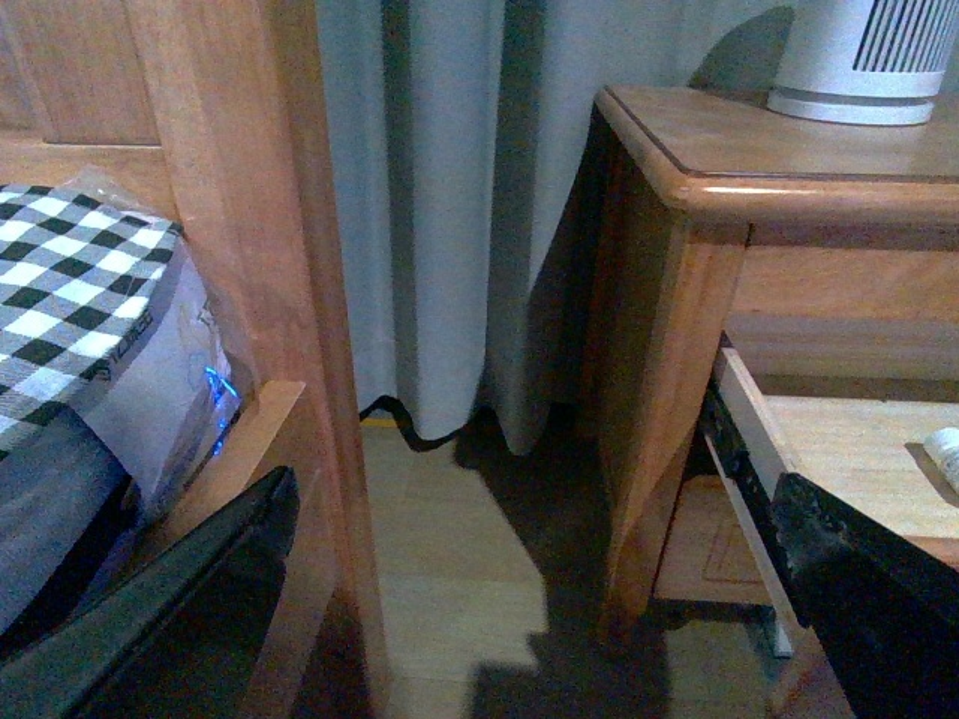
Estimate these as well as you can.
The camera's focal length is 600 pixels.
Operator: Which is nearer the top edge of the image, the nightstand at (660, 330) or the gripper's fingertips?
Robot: the nightstand at (660, 330)
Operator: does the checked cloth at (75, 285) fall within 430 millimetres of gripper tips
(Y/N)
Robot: Y
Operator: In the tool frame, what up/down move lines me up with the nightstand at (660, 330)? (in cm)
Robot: 11.4 centimetres down
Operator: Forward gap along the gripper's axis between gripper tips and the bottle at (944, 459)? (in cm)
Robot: ~20.5 centimetres
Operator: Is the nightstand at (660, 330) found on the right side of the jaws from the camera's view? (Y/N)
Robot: Y
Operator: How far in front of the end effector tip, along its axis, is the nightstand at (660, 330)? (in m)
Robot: ~0.293 metres
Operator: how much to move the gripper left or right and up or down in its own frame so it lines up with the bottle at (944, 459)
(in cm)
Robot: 27.3 centimetres right, 15.7 centimetres down
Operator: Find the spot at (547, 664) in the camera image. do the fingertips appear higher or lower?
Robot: higher
